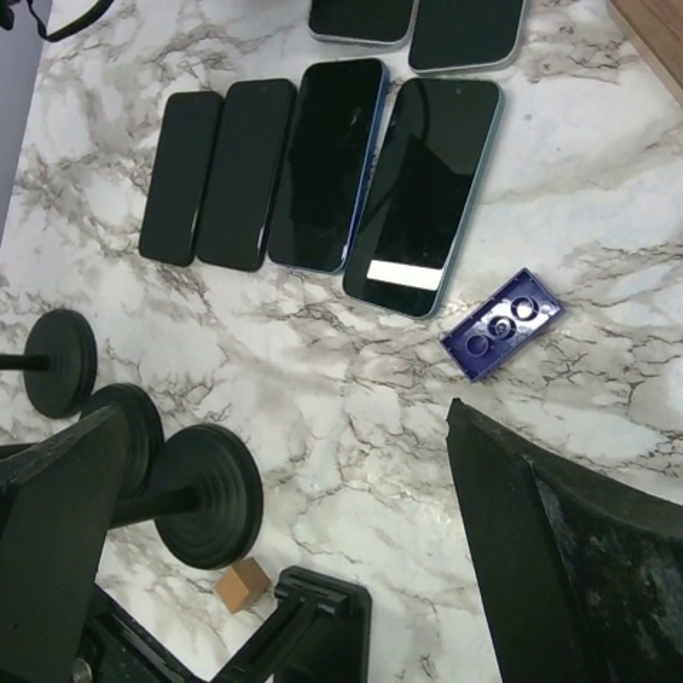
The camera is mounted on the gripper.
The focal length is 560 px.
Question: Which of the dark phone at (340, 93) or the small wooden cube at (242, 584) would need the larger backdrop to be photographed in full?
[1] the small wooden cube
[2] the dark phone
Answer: [2]

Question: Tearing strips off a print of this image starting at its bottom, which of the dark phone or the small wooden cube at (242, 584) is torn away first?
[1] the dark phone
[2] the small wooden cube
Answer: [2]

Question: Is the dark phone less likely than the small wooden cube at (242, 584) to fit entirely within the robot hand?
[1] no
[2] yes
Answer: [2]

